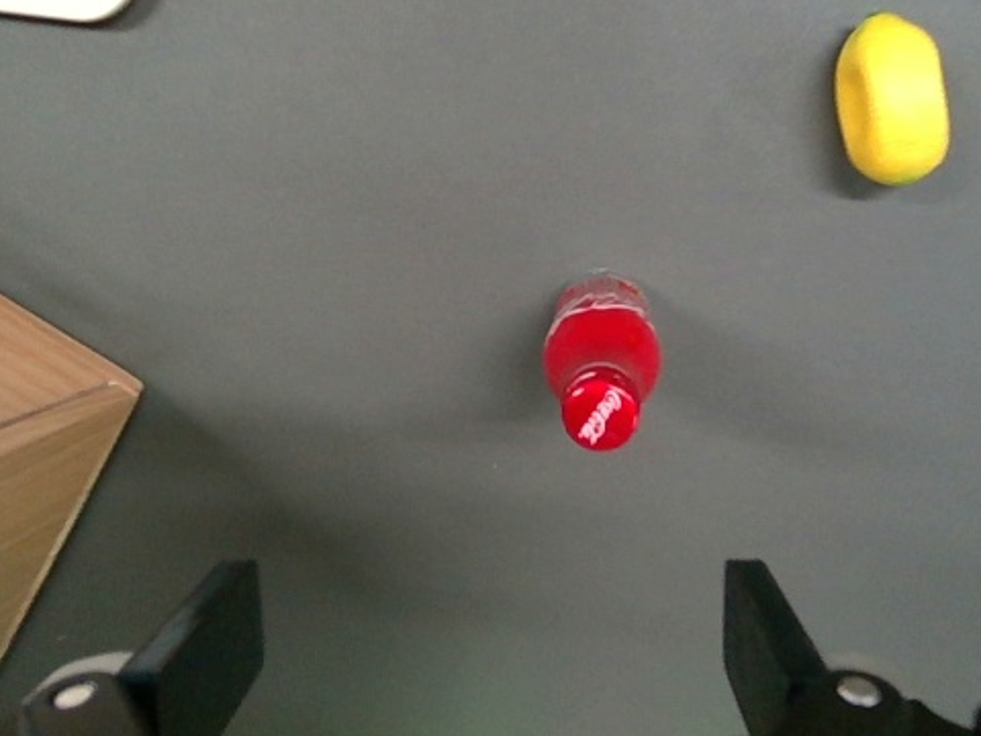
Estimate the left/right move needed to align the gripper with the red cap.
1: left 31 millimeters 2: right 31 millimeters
2

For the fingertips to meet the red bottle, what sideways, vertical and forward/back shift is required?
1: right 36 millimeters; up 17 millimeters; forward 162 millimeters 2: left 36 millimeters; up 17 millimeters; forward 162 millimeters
1

